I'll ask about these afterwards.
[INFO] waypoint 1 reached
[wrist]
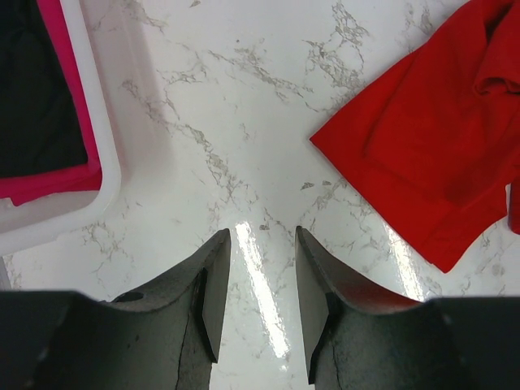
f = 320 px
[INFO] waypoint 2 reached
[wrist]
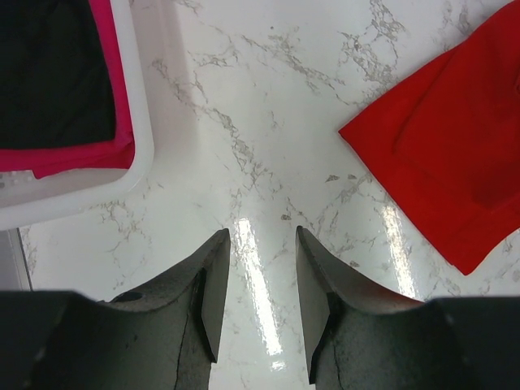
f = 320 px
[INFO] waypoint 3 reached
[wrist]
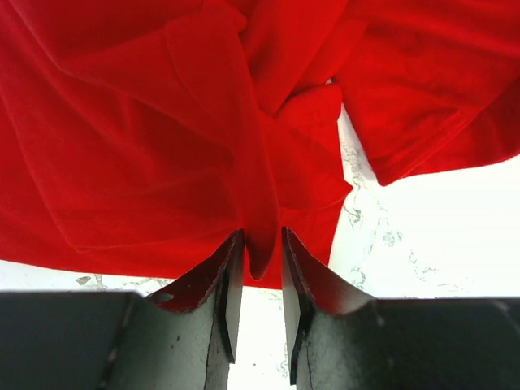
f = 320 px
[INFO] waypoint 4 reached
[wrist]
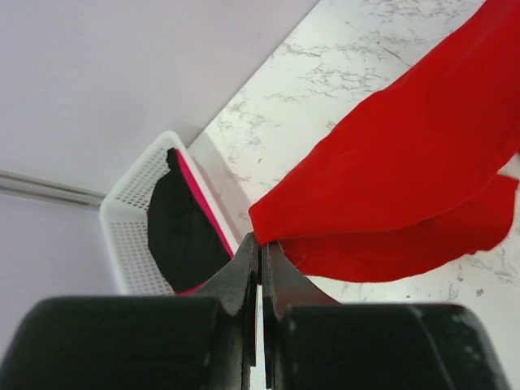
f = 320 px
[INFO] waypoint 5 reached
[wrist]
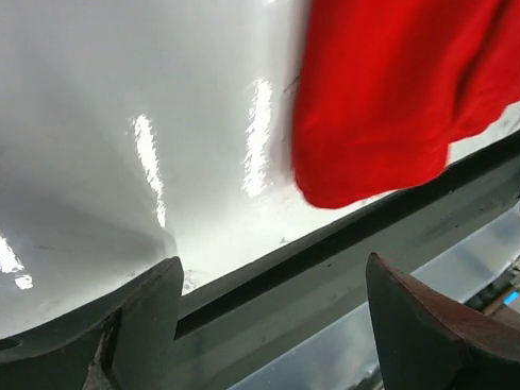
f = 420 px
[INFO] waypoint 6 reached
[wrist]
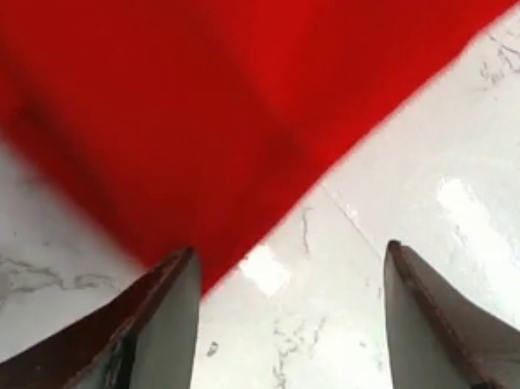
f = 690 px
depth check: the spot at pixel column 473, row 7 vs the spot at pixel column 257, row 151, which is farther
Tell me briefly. The spot at pixel column 473, row 7 lies farther out.
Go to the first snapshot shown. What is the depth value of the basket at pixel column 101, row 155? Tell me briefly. Roughly 23.8 centimeters from the viewpoint.
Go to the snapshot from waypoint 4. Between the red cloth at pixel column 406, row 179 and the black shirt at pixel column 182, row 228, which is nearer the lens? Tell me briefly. The red cloth is in front.
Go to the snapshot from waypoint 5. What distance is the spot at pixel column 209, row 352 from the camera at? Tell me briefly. 23.7 centimeters or so.
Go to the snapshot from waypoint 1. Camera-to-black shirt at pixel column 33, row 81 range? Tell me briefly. I'd estimate 29.7 centimeters.
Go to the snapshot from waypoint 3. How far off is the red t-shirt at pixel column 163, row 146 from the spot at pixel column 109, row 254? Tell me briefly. The distance is about 8.6 centimeters.
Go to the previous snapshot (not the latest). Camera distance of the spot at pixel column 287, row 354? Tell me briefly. It's roughly 33.6 centimeters from the lens.
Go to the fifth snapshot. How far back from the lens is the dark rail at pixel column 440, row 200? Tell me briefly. About 29.5 centimeters from the camera.
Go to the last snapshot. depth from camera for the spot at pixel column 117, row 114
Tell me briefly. Its depth is about 15.3 centimeters.
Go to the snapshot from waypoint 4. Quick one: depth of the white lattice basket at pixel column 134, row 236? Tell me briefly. Its depth is about 70.6 centimeters.
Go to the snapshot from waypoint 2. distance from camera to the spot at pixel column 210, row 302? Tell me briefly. Depth: 9.6 centimeters.
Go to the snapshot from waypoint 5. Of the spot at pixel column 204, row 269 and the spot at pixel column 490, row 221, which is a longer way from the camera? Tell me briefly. the spot at pixel column 490, row 221
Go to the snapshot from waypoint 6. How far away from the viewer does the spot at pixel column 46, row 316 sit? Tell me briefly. Maybe 15.3 centimeters.
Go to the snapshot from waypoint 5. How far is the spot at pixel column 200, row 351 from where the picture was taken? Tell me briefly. Close to 22.9 centimeters.
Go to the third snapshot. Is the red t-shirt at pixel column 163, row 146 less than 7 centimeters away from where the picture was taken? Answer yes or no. no
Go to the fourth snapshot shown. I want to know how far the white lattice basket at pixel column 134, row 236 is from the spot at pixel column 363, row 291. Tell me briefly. Roughly 49.6 centimeters.
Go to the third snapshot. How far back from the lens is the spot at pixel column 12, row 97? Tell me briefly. I'd say 12.3 centimeters.
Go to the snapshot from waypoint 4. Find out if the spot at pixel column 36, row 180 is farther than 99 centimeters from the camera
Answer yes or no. no
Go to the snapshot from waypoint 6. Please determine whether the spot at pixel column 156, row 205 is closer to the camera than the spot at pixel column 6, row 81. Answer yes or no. no
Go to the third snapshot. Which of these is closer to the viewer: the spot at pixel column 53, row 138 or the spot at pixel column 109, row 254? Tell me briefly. That's the spot at pixel column 53, row 138.
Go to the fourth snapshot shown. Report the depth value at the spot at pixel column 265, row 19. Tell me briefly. 61.2 centimeters, roughly.
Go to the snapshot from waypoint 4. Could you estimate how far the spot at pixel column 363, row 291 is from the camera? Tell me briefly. Somewhere near 48.0 centimeters.
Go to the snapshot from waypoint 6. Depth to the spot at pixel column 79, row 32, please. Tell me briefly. Around 14.5 centimeters.
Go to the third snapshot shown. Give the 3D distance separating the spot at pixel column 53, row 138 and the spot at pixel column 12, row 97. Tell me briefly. I'd say 2.0 centimeters.
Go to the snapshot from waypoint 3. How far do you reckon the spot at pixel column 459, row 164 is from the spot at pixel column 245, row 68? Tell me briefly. It comes to 14.2 centimeters.
